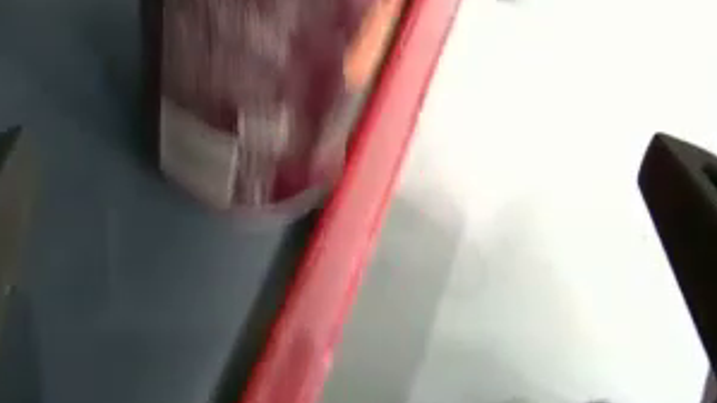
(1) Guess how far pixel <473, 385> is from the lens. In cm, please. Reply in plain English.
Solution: The z-distance from the camera to pixel <473, 385> is 126.8 centimeters.
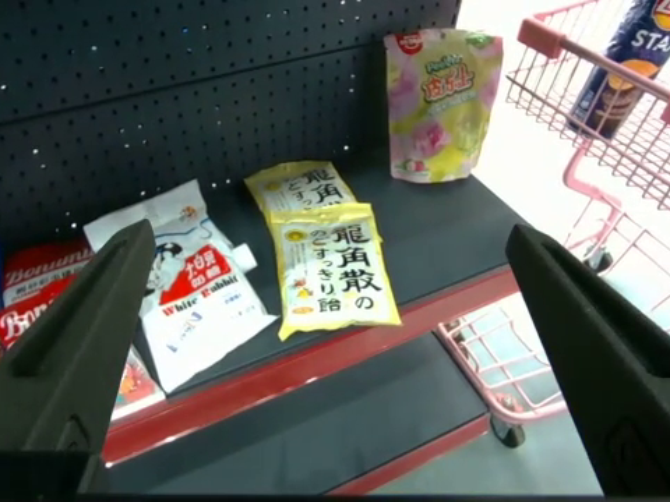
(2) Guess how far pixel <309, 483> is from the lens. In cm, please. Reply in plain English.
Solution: The z-distance from the camera to pixel <309, 483> is 76.1 centimeters.
